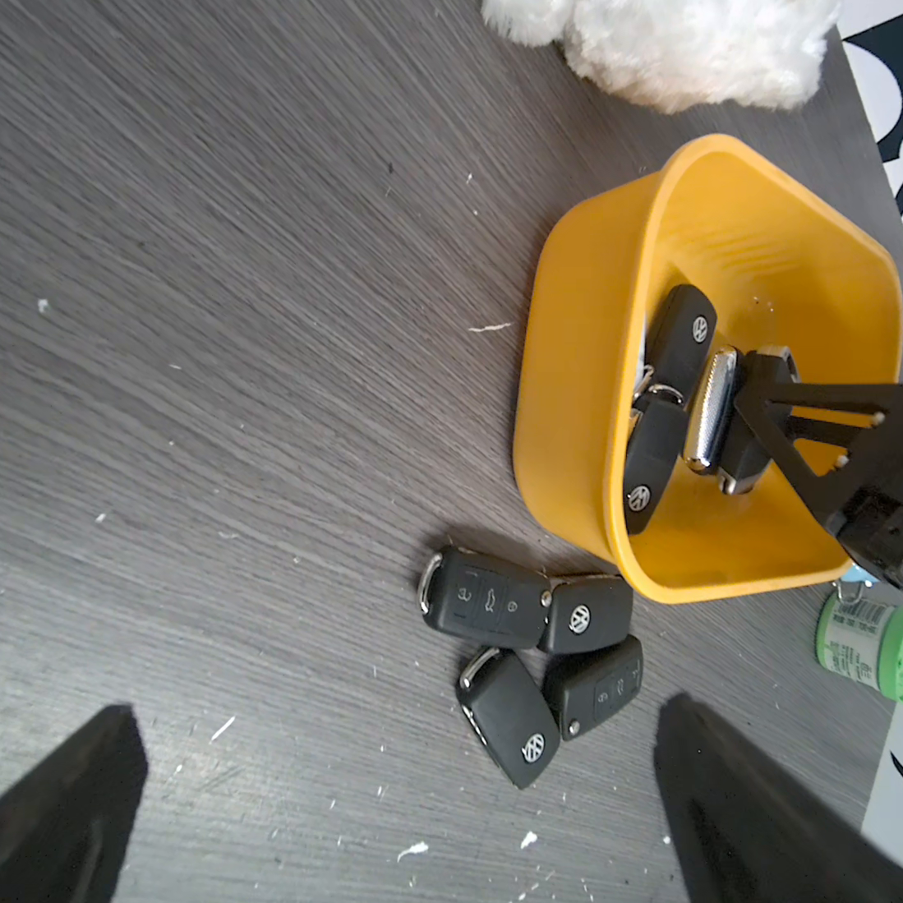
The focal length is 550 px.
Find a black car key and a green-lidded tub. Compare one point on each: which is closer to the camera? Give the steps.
Black car key: pixel (713, 412), depth ≈ 29.8 cm
Green-lidded tub: pixel (873, 642), depth ≈ 41.2 cm
Compare the depths: 29.8 < 41.2
Answer: black car key
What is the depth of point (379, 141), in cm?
20.3
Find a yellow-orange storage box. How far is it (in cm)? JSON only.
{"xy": [573, 335], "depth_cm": 21.0}
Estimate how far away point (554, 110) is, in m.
0.247
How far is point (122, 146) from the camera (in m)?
0.160
